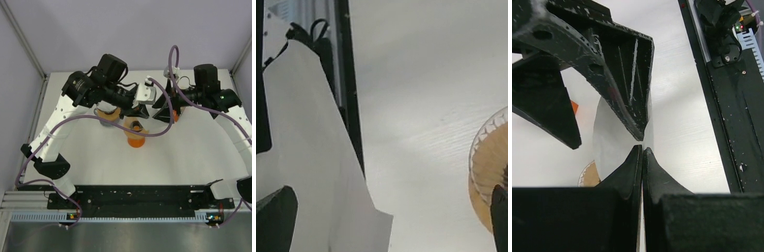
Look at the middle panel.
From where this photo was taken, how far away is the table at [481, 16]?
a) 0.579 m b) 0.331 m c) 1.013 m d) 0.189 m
a)

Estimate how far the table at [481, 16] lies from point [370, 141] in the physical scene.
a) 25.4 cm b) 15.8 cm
a)

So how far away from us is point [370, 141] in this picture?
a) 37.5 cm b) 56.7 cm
b)

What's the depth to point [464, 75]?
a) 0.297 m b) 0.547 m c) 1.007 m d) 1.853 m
b)

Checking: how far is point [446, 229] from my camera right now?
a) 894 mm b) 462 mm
b)

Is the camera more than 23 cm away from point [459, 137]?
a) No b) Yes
b)

